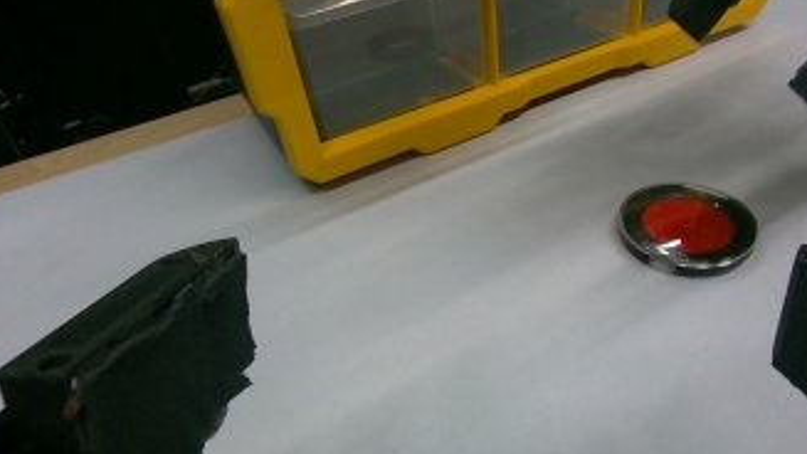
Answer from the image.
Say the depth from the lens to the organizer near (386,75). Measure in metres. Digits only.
0.300
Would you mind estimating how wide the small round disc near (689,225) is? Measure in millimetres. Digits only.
61
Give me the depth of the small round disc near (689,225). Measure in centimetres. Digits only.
24.8
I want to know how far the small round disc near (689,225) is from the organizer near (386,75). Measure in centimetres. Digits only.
17.9
